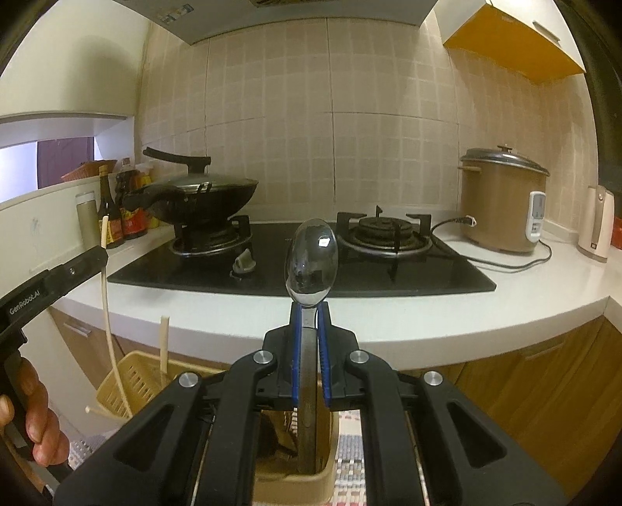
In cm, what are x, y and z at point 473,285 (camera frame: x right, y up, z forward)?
(25.5, -5.0, 30.8)

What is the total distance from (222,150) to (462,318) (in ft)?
2.730

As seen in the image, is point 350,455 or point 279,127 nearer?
point 350,455

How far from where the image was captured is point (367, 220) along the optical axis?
535 millimetres

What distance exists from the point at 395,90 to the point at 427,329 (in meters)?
0.754

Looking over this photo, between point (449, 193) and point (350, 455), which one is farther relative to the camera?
point (449, 193)

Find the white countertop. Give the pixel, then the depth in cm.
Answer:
[428, 327], 24.4 cm

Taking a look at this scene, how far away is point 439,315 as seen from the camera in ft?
0.855

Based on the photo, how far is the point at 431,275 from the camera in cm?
35.6

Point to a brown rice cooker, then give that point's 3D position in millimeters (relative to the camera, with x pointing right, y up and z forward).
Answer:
(501, 205), at (445, 112, 418)

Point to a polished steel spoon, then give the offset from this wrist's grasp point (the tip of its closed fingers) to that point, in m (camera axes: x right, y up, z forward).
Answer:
(311, 265), offset (-0.001, 0.030, 0.008)

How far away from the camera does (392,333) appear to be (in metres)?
0.242

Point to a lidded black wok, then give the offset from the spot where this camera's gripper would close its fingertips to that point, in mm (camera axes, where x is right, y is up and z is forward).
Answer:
(206,194), offset (-198, 148, 286)

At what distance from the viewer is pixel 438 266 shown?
387 mm

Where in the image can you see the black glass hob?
(389, 269)

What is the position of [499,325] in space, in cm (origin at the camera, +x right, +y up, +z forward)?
(23.6, -9.0, 22.0)

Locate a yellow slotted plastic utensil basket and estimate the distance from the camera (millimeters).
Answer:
(131, 378), 150 millimeters

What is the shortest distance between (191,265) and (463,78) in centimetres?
104.9

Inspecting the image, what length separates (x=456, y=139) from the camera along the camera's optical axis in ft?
2.156

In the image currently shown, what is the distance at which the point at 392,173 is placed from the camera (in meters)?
0.730

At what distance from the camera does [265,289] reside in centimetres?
33.5

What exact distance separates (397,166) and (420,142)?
123mm

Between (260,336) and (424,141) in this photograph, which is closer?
(260,336)
